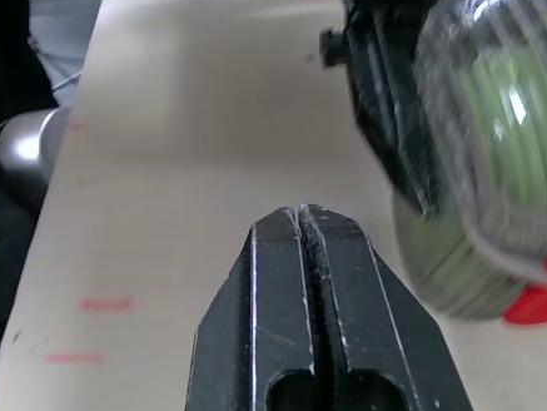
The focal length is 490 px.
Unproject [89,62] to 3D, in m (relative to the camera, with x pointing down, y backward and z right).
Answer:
(-0.079, -0.260, -0.101)

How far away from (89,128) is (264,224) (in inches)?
7.12

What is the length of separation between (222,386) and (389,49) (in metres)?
0.118

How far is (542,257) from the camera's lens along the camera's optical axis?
0.104 m

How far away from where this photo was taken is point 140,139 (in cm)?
22.8

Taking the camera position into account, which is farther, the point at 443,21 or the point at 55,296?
the point at 55,296

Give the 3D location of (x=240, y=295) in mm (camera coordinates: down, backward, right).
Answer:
(12, -68, -5)

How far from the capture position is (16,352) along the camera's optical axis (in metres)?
0.175

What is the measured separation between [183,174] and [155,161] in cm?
1.6

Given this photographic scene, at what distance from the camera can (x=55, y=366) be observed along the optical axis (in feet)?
0.564

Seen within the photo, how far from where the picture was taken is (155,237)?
0.200 metres

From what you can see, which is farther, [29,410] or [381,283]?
[29,410]

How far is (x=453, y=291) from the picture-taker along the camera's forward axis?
140 millimetres

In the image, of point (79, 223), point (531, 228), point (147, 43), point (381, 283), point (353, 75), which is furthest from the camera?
point (147, 43)

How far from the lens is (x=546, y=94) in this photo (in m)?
0.096

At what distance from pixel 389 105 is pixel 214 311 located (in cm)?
9.2

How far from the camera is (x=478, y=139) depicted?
10.3cm

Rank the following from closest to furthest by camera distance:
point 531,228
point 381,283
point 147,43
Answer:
point 381,283 < point 531,228 < point 147,43

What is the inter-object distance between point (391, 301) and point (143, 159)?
0.576 ft

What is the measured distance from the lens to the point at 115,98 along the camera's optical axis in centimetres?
24.5

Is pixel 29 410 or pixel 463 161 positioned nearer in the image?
pixel 463 161

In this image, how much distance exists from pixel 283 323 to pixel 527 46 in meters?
0.077

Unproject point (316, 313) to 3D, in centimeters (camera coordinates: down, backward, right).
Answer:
(1.5, -6.8, 0.6)
